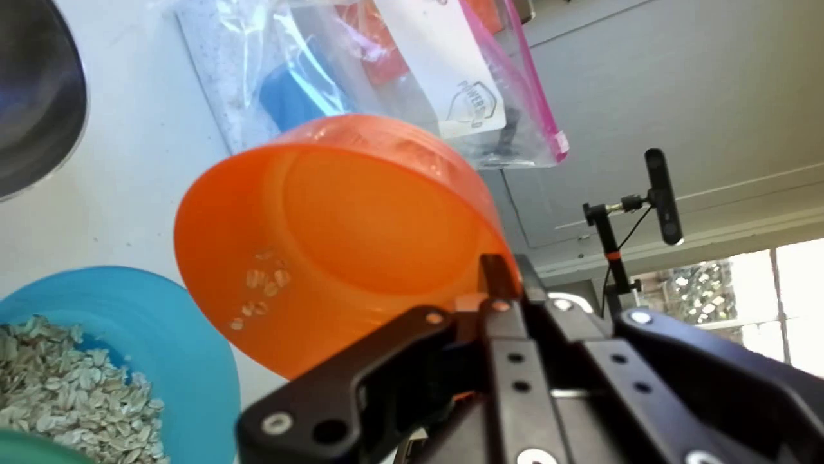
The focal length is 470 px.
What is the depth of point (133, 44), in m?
0.290
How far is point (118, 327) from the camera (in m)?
0.221
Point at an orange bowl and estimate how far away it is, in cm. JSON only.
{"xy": [380, 218], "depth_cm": 18.5}
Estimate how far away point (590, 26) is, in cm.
123.5
